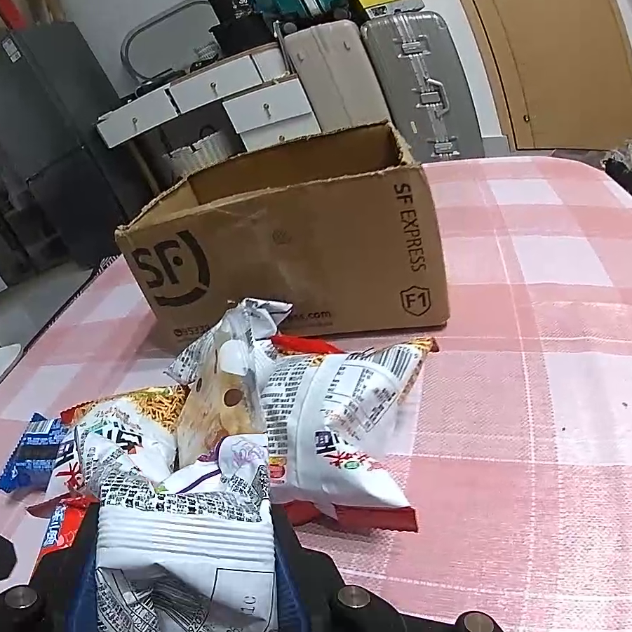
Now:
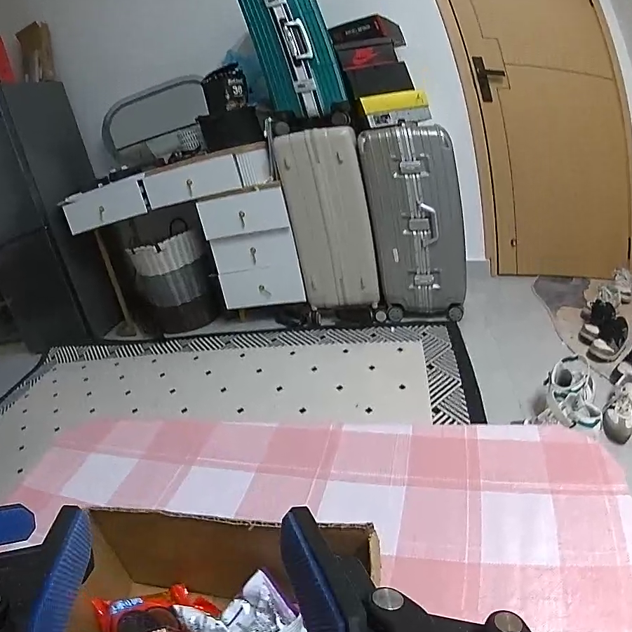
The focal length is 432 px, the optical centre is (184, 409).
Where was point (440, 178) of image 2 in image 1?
[441, 55]
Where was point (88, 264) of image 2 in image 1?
[127, 175]
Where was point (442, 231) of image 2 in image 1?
[453, 102]
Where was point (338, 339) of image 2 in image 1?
hidden
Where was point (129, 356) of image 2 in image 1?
hidden
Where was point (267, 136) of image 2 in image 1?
[277, 36]
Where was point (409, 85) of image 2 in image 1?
out of view
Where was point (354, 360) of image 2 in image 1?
hidden
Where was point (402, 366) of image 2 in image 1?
hidden
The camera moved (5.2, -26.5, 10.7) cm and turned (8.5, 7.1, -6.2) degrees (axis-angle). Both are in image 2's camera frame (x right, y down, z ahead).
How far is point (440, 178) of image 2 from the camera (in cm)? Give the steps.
In image 1: (441, 55)
Lens distortion: too large to triangulate
Depth ~ 128.5 cm
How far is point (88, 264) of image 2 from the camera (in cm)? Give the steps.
In image 1: (127, 175)
Lens distortion: too large to triangulate
Depth ~ 233.2 cm
